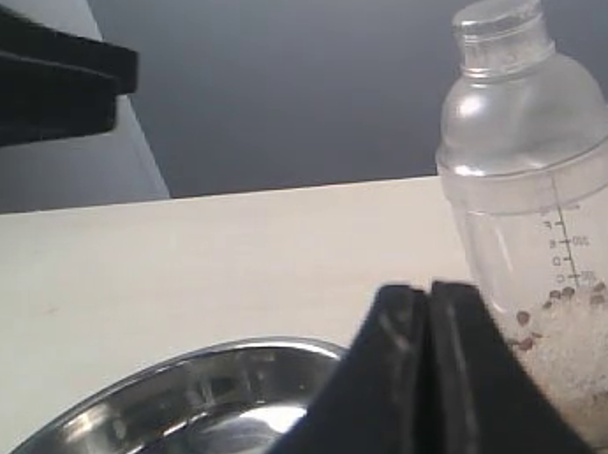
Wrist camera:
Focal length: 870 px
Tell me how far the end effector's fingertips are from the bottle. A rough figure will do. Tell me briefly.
21 cm.
